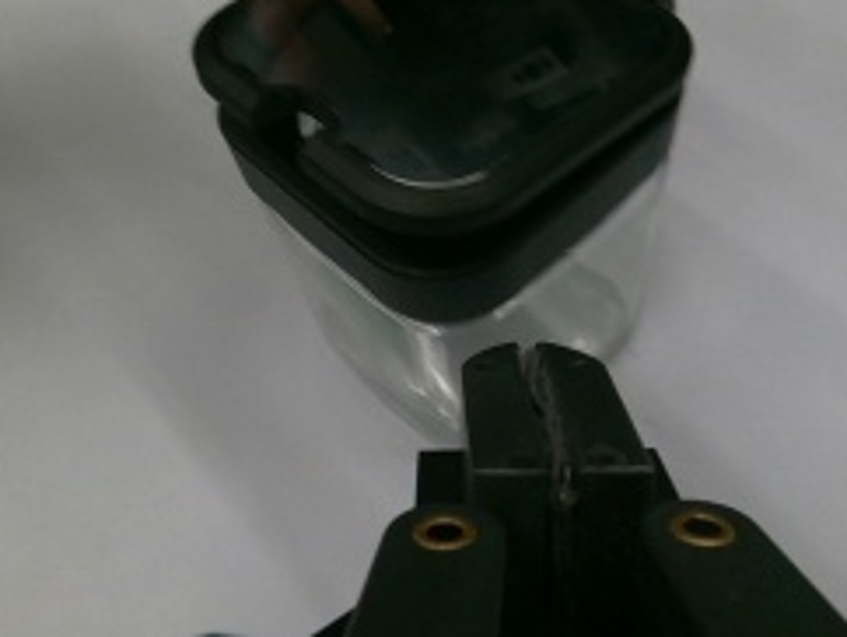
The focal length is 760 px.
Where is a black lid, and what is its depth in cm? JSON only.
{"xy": [425, 75], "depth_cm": 14.0}
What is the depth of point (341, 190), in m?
0.124
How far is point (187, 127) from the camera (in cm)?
26.4
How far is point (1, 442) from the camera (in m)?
0.207
